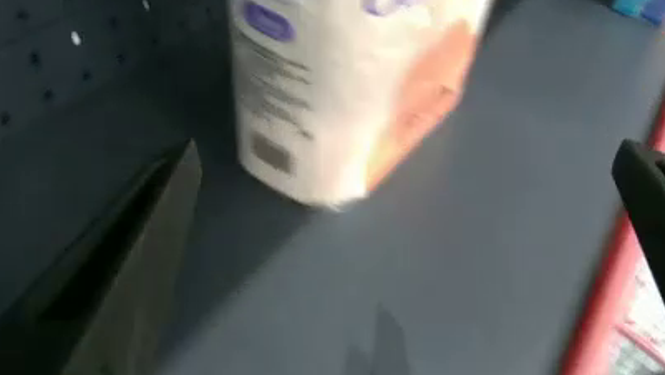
Which is farther out, point (574, 221) or the pack at (355, 22)? Tell me briefly.
Answer: Of point (574, 221) and the pack at (355, 22), the more remote from the camera is point (574, 221).
Which is farther out, point (110, 43) or point (9, 34)? Tell me briefly.
Answer: Of point (110, 43) and point (9, 34), the more remote from the camera is point (110, 43).
Which is farther out, point (277, 95) or point (642, 82)? Tell me briefly.
Answer: Of point (277, 95) and point (642, 82), the more remote from the camera is point (642, 82).
Which is farther out, point (121, 43) or point (319, 72)? Tell me briefly.
Answer: Of point (121, 43) and point (319, 72), the more remote from the camera is point (121, 43).
Report the point-to-point distance between point (110, 43) and the pack at (355, 22). Use mm. Tell me briefly.
Answer: A string stretched from point (110, 43) to the pack at (355, 22) would measure 185 mm.
